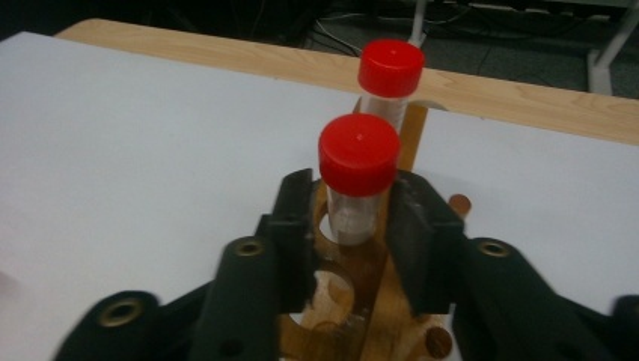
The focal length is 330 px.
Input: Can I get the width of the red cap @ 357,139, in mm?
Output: 16
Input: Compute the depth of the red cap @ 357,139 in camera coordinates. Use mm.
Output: 68
